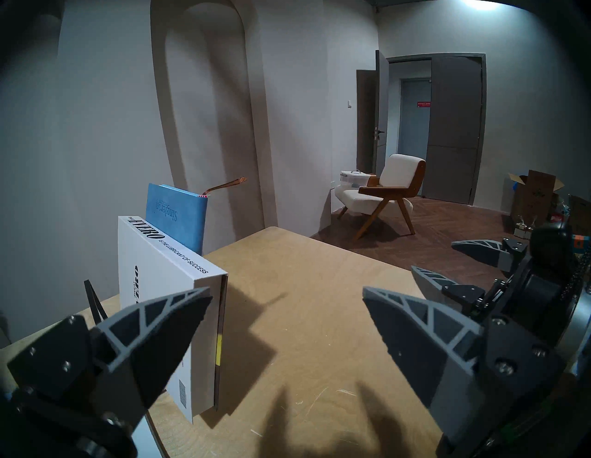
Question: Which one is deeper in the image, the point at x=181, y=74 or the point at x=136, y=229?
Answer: the point at x=181, y=74

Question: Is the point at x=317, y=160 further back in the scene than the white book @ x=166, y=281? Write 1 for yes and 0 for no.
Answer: 1

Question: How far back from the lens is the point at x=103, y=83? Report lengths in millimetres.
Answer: about 851 millimeters

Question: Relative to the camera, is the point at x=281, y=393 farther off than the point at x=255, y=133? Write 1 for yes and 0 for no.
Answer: 0

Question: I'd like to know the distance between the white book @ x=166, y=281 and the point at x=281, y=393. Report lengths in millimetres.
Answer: about 200 millimeters

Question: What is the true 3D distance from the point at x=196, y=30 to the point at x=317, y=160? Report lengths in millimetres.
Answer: about 1447 millimeters

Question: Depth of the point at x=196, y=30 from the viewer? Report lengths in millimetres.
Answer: about 1251 millimeters

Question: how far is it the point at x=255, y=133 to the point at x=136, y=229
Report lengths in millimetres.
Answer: about 1703 millimeters

